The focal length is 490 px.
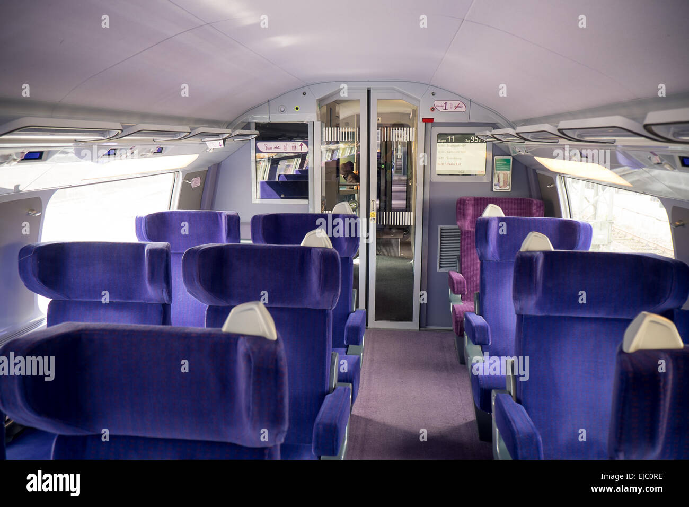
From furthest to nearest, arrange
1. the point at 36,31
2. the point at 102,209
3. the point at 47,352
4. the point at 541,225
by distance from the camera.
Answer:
the point at 102,209 → the point at 541,225 → the point at 36,31 → the point at 47,352

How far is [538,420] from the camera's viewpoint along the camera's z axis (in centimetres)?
245

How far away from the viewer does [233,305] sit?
2438 mm

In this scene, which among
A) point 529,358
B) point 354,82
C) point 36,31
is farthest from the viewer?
point 354,82

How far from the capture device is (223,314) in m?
2.49

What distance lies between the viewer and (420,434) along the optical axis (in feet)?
12.8

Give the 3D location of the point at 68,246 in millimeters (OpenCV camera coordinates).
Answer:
(-1462, -35, 2617)

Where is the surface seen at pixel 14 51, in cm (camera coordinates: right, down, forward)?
(-124, -76, 186)

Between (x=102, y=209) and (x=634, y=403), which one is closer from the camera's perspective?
(x=634, y=403)

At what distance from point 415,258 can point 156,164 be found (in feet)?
10.4

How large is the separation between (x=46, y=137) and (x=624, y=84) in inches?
106

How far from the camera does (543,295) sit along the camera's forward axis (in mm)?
2410

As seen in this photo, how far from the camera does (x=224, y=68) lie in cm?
343

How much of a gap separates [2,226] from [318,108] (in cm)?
381

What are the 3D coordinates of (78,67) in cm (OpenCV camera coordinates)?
(-121, -85, 226)

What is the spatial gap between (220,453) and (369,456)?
236 centimetres

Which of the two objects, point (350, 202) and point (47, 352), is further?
point (350, 202)

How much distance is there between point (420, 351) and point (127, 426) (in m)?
4.45

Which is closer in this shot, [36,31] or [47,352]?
[47,352]

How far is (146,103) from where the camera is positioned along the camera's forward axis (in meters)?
3.24

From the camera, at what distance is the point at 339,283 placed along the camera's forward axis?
8.05 ft

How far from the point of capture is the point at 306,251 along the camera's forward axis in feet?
7.91

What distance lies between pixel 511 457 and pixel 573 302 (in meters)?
0.79
